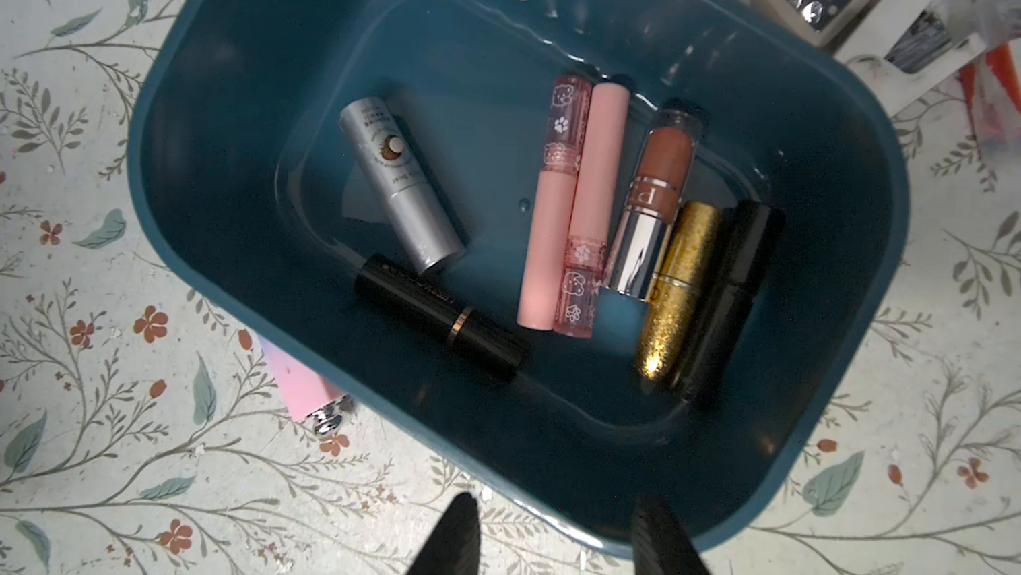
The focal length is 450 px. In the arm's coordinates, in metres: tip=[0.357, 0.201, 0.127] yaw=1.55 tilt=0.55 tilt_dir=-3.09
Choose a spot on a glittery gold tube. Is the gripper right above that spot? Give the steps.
Glittery gold tube: at (679, 280)
Where the gripper would land: (577, 405)
Gap right in the image: about 0.042 m
Gap up in the image: about 0.052 m
Image right, in the arm's axes = (cos(yaw), sin(yaw)) = (cos(1.55), sin(1.55)) = (0.021, 1.000)
Image up, in the arm's axes = (-sin(yaw), cos(yaw)) = (-1.000, 0.021)
Move = gap right * image right + gap up * image up = 0.042 * (0.021, 1.000) + 0.052 * (-1.000, 0.021) = (-0.051, 0.043) m
Target = tip + move = (0.357, 0.201) + (-0.051, 0.043) = (0.306, 0.244) m
Length of the move = sqrt((-0.051)^2 + 0.043^2) = 0.067 m
Lined up (within 0.02 m)? 0.067 >= 0.02, so no
